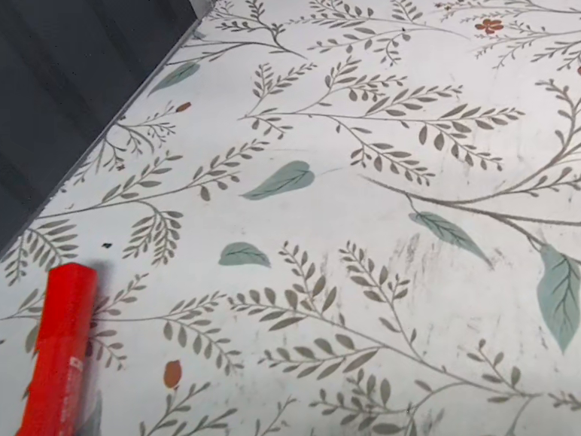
Prompt: Find the distance between the surface at 443,424 and the surface at 429,90. Give it in cm. Digits only.
Response: 15.7

Prompt: What's the distance from my viewpoint to the surface at 131,431 in cm? Digits only.
Response: 18.5

Prompt: The surface at 131,431 to the surface at 478,377, how far in cm? Digits only.
Response: 11.3

Prompt: In this photo, does the surface at 478,377 lie less than 20 centimeters from the point the shot was taken from? (yes/no)
Response: yes

Prompt: What's the range from the camera to the surface at 443,424 in cm? Digits only.
Response: 14.6

